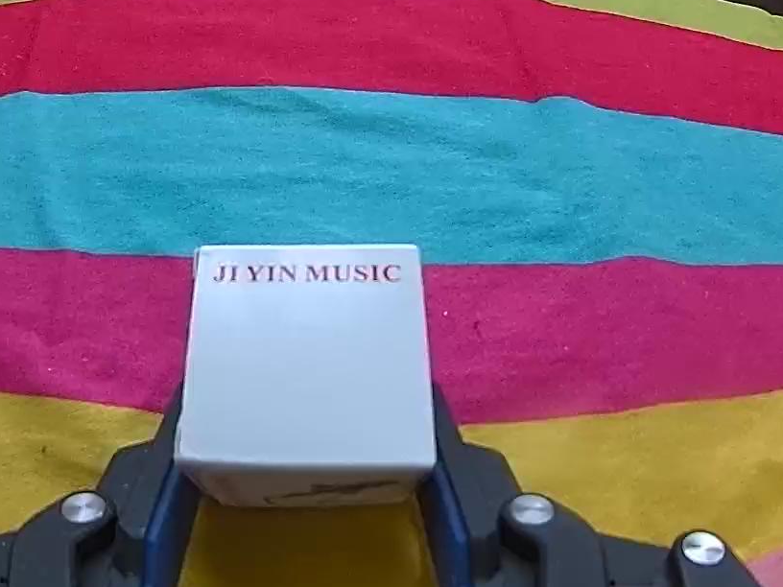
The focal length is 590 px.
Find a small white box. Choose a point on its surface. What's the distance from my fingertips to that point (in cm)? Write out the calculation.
Where the fingertips would meet: pixel (316, 405), depth ≈ 12.9 cm
Small white box: pixel (309, 341), depth ≈ 9.5 cm
Ahead = object depth - fingertip depth = 9.5 - 12.9 = -3.4 cm
Right of the fingertips ≈ -0.1 cm
Down from the fingertips ≈ -2.0 cm
Total distance = sqrt(ahead^2 + right^2 + down^2) = sqrt((-3.4)^2 + (-0.1)^2 + (-2.0)^2) = 3.9 cm
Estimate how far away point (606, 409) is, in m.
0.126
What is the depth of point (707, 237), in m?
0.155
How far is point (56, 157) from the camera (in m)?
0.170
